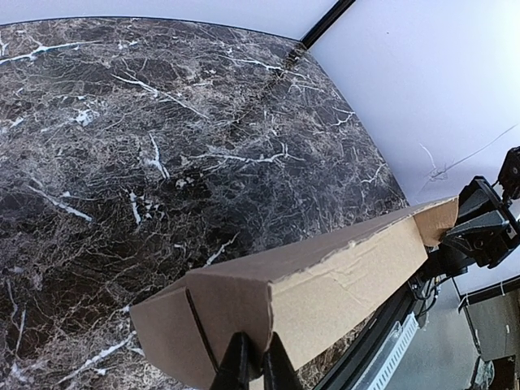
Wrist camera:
Q: If the end effector travels 0.023 m straight along where it's pointed, does it stop short of the cardboard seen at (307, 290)? (yes/no)
A: yes
Q: Identify whether the cardboard is left or right of the gripper in the image.
A: right
